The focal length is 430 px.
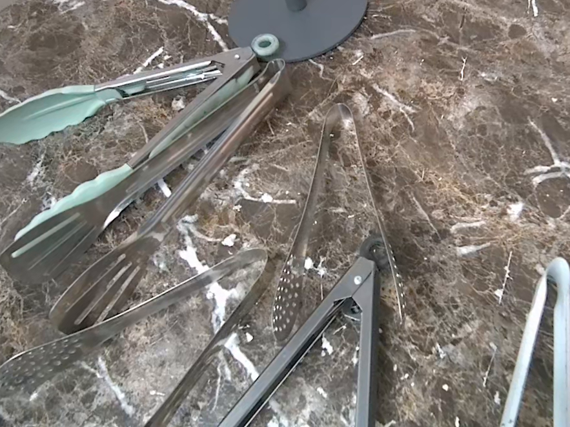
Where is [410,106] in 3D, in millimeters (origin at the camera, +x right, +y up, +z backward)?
(103, 81, -340)

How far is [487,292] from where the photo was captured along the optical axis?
0.821 feet

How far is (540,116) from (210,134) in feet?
0.861

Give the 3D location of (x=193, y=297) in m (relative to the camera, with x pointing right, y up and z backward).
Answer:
(-0.058, -0.054, -0.321)

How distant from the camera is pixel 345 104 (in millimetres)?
361

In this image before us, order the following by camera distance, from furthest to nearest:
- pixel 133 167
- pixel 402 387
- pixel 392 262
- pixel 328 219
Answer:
pixel 133 167 > pixel 328 219 > pixel 392 262 > pixel 402 387

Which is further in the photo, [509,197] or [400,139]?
[400,139]

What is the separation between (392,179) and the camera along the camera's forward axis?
313mm

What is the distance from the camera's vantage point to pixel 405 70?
36.0 centimetres

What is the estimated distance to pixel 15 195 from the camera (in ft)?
1.400

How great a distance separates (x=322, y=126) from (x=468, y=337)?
0.639 feet

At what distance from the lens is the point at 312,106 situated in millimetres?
373

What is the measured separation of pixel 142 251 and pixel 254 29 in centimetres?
22.5

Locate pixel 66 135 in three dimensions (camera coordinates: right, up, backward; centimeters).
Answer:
(-18.5, 6.5, -44.7)

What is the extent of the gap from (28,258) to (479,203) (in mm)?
315

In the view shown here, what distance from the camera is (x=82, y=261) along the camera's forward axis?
0.372 meters

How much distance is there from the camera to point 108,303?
1.098 ft

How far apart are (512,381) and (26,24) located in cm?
59.4

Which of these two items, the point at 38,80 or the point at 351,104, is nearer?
the point at 351,104

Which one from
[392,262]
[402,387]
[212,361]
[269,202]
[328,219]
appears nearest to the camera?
[402,387]

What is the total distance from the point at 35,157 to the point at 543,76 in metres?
0.440

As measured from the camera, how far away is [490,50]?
1.117 feet

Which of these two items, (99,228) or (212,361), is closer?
(212,361)
